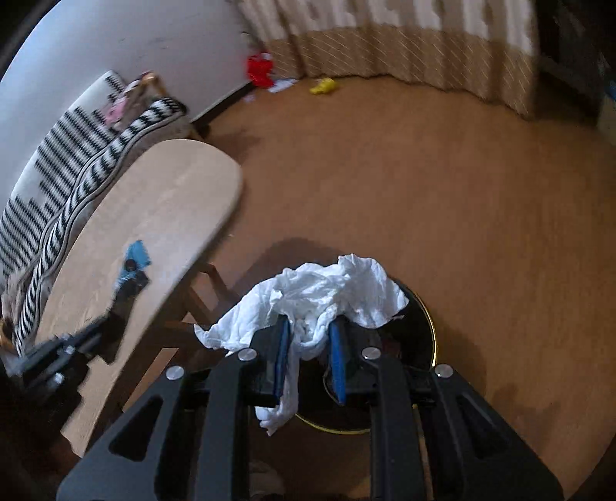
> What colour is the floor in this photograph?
Reddish brown
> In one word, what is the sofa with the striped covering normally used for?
Sitting
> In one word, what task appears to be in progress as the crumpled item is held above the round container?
Tidying
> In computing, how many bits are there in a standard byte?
Eight bits
> Is the tissue located at (x=327, y=292) nearer the camera than the bin located at (x=425, y=331), or is it the reverse?
the tissue
